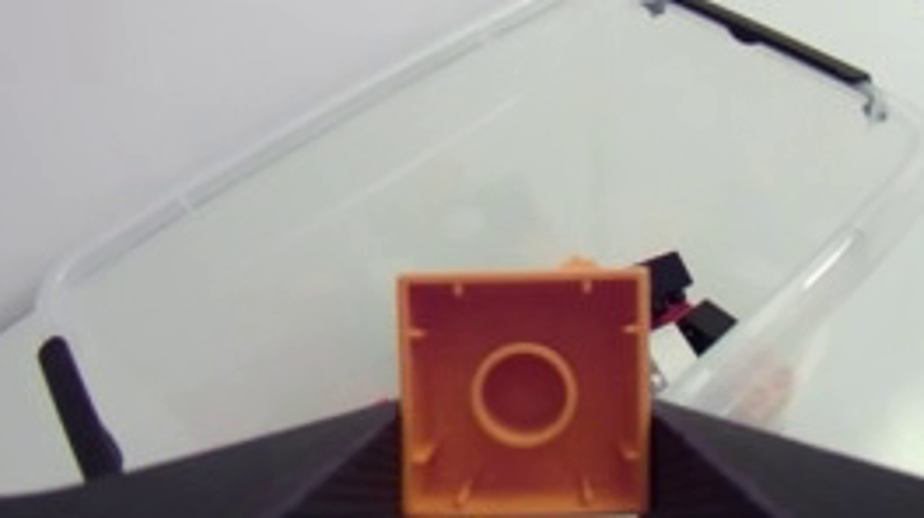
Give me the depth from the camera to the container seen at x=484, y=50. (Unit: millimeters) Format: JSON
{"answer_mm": 332}
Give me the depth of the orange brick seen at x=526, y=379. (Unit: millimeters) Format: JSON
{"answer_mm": 102}
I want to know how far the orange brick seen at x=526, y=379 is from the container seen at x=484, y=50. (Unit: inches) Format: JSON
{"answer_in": 9.7}
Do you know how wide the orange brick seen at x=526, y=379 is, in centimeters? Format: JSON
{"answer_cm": 3.2}
